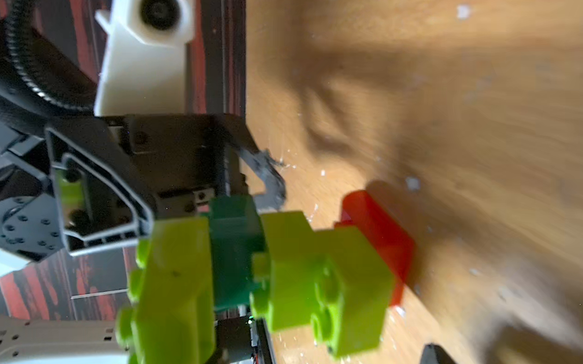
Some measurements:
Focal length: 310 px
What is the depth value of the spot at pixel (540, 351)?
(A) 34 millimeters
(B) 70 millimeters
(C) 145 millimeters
(B) 70 millimeters
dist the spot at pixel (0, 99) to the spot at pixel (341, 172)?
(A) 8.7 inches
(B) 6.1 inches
(A) 8.7 inches
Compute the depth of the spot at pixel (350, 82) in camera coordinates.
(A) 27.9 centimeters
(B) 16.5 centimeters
(B) 16.5 centimeters
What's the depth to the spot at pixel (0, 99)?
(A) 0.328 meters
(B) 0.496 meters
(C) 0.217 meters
(C) 0.217 meters
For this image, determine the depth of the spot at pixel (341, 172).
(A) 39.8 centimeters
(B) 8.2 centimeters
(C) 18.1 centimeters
(C) 18.1 centimeters
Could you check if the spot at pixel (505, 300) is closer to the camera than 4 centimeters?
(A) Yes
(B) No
(B) No
